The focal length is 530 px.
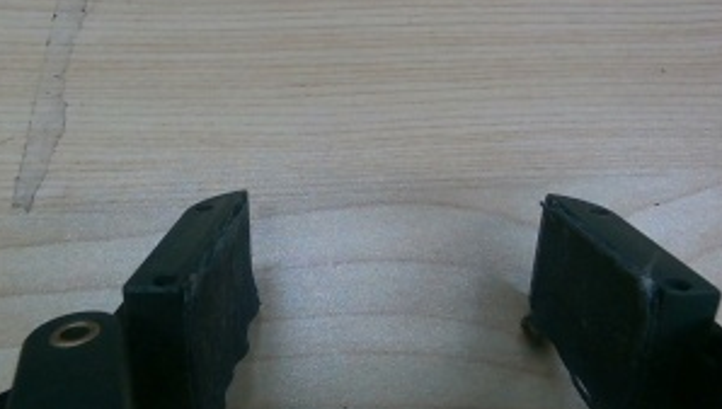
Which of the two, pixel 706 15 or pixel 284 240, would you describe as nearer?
pixel 284 240

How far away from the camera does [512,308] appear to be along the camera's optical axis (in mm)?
109

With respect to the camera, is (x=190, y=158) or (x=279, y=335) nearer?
(x=279, y=335)

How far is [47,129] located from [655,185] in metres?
0.147

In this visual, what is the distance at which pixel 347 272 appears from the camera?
112 millimetres

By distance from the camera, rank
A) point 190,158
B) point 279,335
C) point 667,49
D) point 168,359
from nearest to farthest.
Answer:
point 168,359, point 279,335, point 190,158, point 667,49

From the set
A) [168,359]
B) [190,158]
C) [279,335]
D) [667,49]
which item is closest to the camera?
[168,359]

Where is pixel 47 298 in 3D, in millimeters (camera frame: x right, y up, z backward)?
(-65, -20, -107)

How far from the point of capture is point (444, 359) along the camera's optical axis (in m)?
0.103

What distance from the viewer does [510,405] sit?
0.099 meters

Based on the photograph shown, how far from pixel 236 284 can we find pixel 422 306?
42 millimetres

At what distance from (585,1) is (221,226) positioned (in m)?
0.130

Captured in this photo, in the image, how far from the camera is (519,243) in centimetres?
11.6

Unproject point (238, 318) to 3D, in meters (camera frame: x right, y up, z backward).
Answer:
(-0.020, -0.018, -0.084)

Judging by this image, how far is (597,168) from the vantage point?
0.415 feet

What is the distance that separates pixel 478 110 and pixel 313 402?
81 mm

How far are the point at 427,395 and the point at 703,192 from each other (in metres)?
0.081

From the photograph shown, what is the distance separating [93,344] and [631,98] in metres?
0.134

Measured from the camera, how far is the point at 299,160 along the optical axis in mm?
125

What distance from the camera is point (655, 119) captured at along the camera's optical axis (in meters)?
0.134

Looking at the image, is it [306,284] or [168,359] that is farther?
[306,284]

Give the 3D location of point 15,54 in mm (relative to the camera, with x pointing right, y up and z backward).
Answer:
(-94, 41, -140)

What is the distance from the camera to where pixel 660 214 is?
12.1cm
